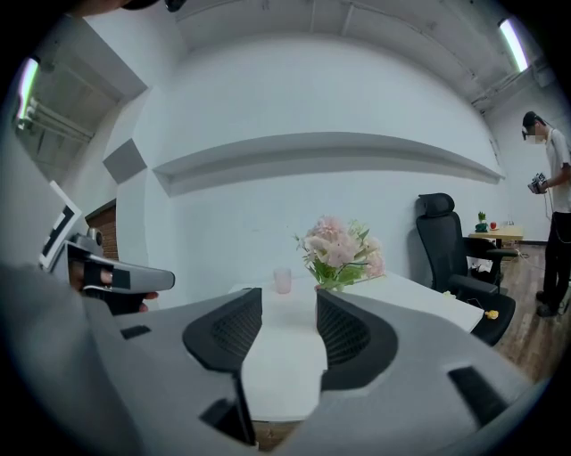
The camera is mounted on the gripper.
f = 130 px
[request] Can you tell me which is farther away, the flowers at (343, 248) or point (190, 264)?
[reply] Point (190, 264) is farther.
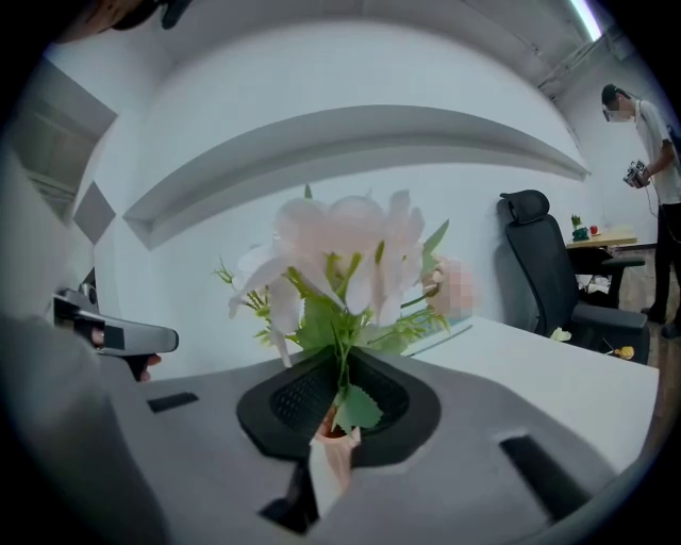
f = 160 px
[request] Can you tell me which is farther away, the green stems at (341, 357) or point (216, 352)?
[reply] Point (216, 352) is farther.
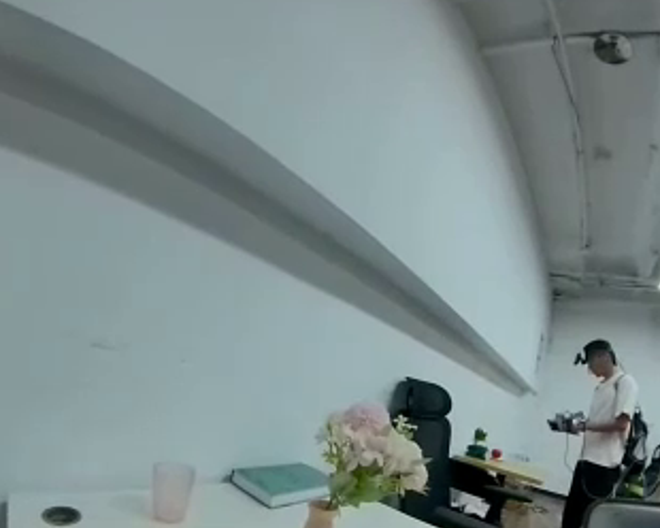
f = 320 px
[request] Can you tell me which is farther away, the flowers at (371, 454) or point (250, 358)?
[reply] Point (250, 358) is farther.
